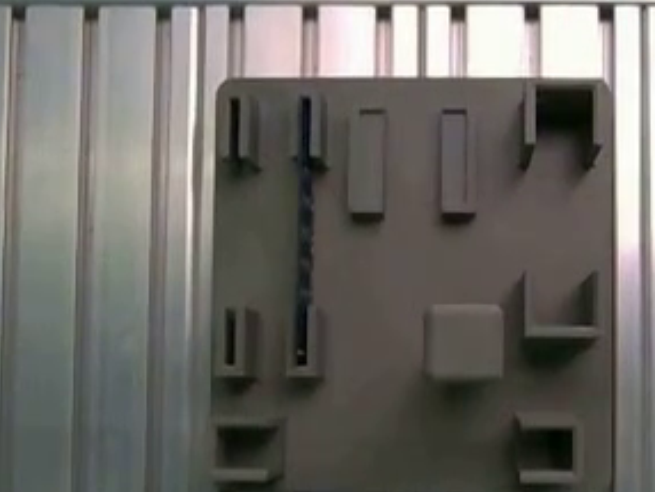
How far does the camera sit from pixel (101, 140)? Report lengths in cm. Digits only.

51.2

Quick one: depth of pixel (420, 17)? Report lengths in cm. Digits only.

49.7

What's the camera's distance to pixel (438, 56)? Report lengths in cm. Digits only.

49.1

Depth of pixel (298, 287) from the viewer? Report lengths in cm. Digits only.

46.0

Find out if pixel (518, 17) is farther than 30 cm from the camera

yes

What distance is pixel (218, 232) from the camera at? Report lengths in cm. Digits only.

48.4

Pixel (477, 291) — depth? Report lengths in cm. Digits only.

45.7

